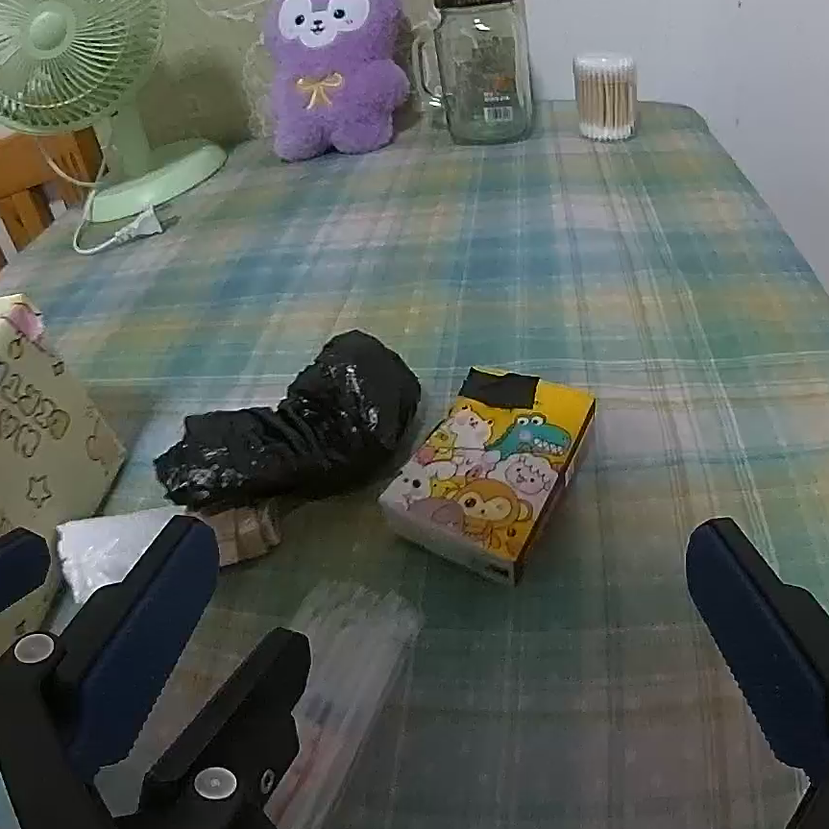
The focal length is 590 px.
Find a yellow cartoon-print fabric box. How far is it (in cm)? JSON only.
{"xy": [475, 496], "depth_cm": 18.8}
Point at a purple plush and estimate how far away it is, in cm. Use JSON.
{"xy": [330, 32], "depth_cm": 47.6}
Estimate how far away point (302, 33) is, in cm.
48.0
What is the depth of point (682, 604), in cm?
17.0
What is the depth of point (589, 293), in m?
0.31
